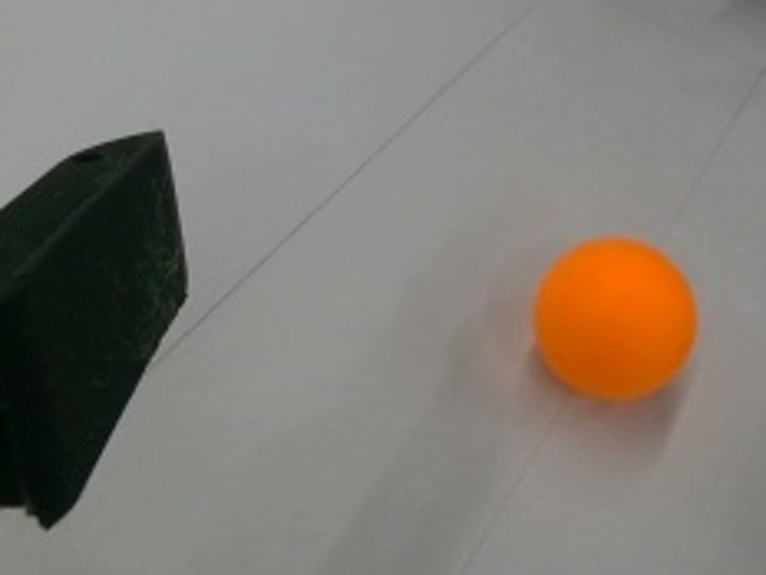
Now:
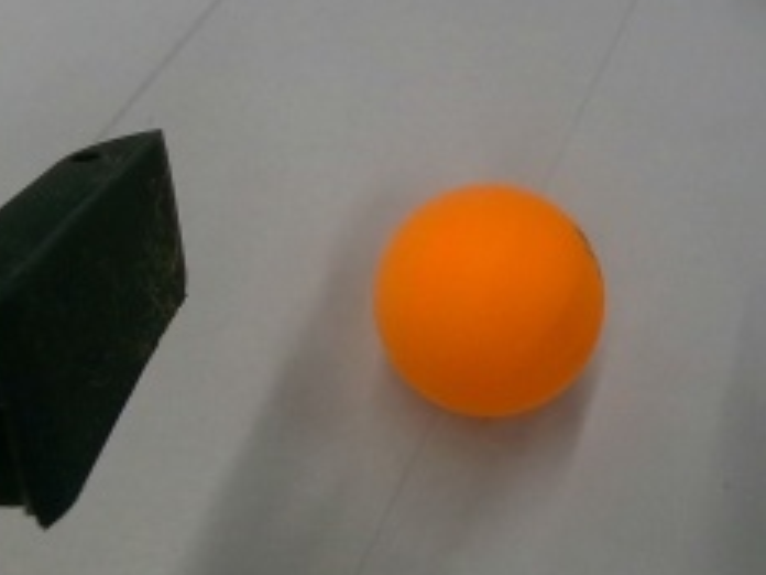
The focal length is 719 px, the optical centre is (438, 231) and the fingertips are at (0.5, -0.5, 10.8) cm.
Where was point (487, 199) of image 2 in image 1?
[617, 247]
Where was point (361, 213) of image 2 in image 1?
[512, 266]
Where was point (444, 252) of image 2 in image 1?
[588, 274]
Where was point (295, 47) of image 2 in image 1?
[468, 154]
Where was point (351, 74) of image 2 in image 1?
[509, 173]
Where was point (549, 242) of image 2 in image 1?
[658, 278]
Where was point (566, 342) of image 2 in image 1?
[667, 348]
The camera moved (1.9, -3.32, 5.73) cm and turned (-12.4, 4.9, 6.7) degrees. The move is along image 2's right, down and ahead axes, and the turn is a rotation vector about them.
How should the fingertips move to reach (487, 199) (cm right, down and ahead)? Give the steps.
Same point in image 1: (617, 247)
Lens distortion: small
Without the rotation = (617, 247) rotated by (12.4, -4.9, -6.7) degrees = (547, 73)
Shift in y = 73 - 199 = -126 px
Pixels from centre = 73 - 231 = -158 px
Depth = (focal length * move down - pixels from centre * move ahead) / shift = (719 * (-3.32) - (-158) * 5.73) / (-126) = (-2387.08 - (-905.34)) / (-126) = -1481.74 / (-126) = 11.8 cm
Right of the camera = (x - centre x) * depth / focal length = (487 - 438) * 11.8 / 719 = 0.8 cm
Down from the camera = (y - centre y) * depth / focal length = (199 - 231) * 11.8 / 719 = -0.5 cm
From the fingertips = (right, down, depth) - fingertips = (0.8, -0.5, 11.8) - (0.5, -0.5, 10.8) = (0.3, 0.0, 1.0) cm
Between the fingers? maybe
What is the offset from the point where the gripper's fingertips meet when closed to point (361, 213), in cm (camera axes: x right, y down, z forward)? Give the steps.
Same point in image 1: (512, 266)
Lens distortion: small
Without the rotation = (512, 266) rotated by (12.4, -4.9, -6.7) degrees = (445, 104)
Shift in y = 104 - 213 = -109 px
Pixels from centre = 104 - 231 = -127 px
Depth = (focal length * move down - pixels from centre * move ahead) / shift = (719 * (-3.32) - (-127) * 5.73) / (-109) = (-2387.08 - (-727.71)) / (-109) = -1659.37 / (-109) = 15.2 cm
Right of the camera = (x - centre x) * depth / focal length = (361 - 438) * 15.2 / 719 = -1.6 cm
Down from the camera = (y - centre y) * depth / focal length = (213 - 231) * 15.2 / 719 = -0.4 cm
From the fingertips = (right, down, depth) - fingertips = (-1.6, -0.4, 15.2) - (0.5, -0.5, 10.8) = (-2.1, 0.1, 4.4) cm
Between the fingers? no
